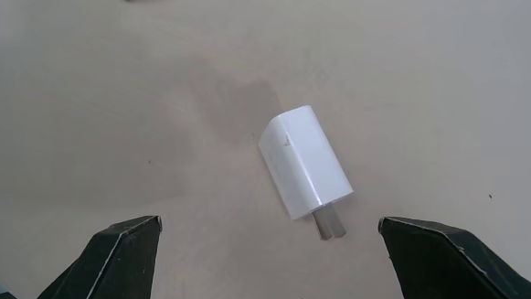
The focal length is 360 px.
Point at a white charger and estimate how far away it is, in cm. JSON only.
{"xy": [311, 180], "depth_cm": 16.1}
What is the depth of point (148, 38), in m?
0.20
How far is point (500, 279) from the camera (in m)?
0.06
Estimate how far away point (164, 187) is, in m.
0.18
